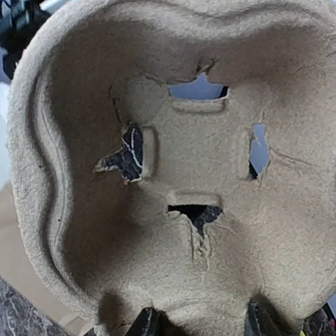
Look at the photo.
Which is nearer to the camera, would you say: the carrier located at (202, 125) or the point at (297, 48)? the point at (297, 48)
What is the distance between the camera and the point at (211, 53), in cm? 7.9 cm
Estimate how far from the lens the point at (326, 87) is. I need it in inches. 3.1 in
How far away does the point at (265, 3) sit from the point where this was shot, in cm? 6.3 cm
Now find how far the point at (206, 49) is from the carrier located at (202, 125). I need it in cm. 4.1 cm
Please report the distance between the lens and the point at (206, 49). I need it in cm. 7.7 cm
